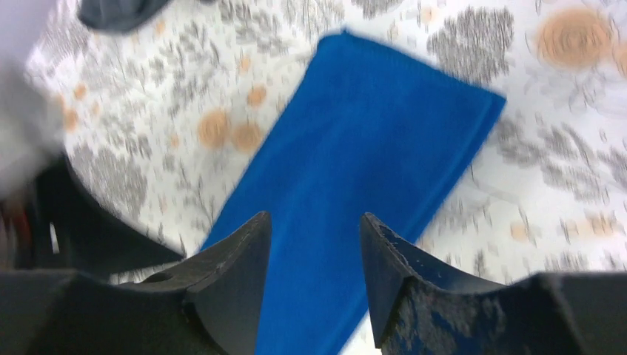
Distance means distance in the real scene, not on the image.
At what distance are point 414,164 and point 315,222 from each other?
0.283 feet

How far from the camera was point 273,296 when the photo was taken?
10.05 inches

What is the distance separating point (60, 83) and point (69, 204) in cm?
34.4

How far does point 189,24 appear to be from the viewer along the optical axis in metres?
0.347

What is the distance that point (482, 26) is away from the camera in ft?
0.744

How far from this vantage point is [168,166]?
12.94 inches

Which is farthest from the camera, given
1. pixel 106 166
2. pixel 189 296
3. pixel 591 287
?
pixel 106 166

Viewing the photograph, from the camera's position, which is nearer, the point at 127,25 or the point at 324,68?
the point at 324,68

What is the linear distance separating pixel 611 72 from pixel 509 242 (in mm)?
119

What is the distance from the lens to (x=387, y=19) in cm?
25.7

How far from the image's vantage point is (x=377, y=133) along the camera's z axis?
0.244 m

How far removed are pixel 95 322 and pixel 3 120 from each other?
118mm

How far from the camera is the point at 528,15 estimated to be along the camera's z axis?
216mm

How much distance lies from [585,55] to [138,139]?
1.303 ft

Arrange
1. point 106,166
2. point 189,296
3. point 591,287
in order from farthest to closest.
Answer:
point 106,166, point 189,296, point 591,287

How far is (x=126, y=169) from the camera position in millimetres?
353

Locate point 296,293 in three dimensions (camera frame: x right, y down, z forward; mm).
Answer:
(-13, 90, 248)

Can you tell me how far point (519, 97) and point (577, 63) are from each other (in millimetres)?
37

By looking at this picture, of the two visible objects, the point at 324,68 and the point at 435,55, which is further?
the point at 324,68

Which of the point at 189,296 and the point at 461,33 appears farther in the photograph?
the point at 461,33

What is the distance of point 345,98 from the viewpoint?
26.0 cm

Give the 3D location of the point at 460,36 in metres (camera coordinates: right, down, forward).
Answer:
(0.107, -0.103, 0.232)

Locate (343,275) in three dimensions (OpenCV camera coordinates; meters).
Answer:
(0.022, 0.072, 0.235)
